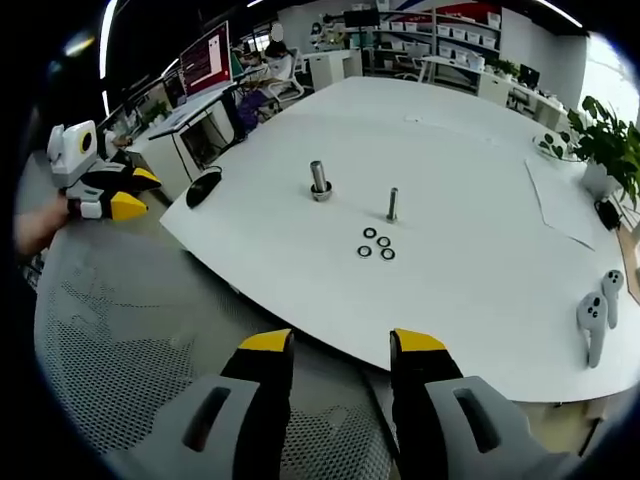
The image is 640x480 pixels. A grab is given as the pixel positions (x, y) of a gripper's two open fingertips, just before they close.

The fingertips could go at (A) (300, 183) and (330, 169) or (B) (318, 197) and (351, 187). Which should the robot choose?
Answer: A

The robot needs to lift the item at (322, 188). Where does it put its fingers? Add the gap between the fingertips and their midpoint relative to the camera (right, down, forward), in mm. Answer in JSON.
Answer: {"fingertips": [[308, 183], [329, 174]], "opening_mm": 38, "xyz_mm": [-23, -98, 330]}

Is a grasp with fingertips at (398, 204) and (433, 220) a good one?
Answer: No

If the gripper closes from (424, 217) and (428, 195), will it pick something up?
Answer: No

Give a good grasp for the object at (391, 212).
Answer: [[381, 202], [405, 209]]

